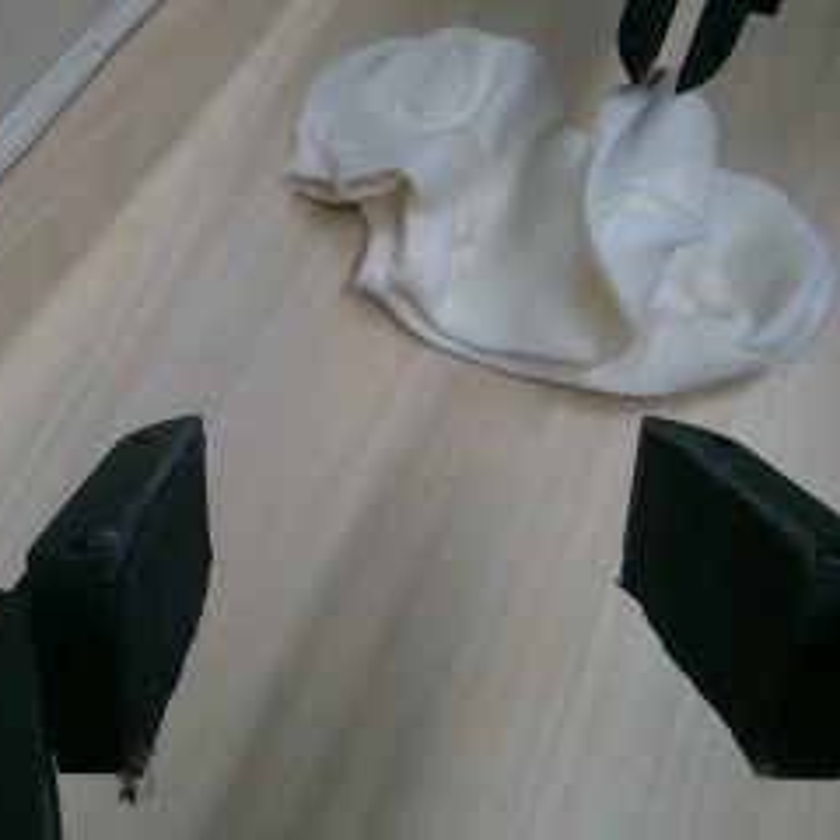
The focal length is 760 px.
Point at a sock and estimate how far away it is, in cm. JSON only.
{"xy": [558, 246], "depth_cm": 21.0}
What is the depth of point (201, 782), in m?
0.162
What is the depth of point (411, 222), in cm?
21.6
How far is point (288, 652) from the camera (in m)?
0.173
